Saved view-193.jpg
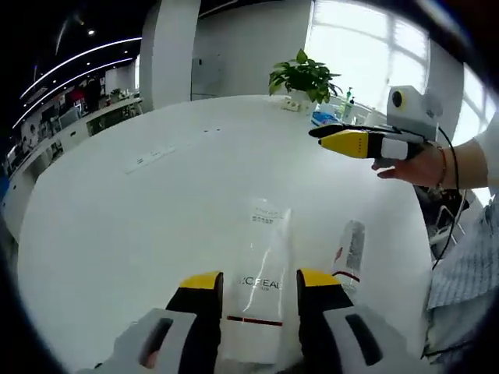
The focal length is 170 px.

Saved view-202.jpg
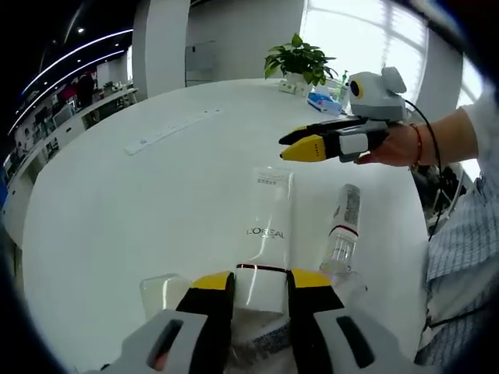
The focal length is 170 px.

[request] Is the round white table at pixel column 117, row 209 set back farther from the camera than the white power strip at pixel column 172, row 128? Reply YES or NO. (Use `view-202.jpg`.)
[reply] NO.
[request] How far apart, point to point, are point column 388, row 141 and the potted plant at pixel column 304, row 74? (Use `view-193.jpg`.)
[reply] Best guess: 778mm.
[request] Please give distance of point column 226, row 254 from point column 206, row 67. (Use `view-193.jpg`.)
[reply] Approximately 3155mm.
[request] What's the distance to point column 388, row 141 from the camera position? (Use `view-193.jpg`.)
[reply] Roughly 118mm from the viewpoint.
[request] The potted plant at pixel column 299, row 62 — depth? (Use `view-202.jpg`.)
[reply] Close to 616mm.
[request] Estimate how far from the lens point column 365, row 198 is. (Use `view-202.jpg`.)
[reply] Roughly 226mm.
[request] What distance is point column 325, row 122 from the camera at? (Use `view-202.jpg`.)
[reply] It's about 216mm away.
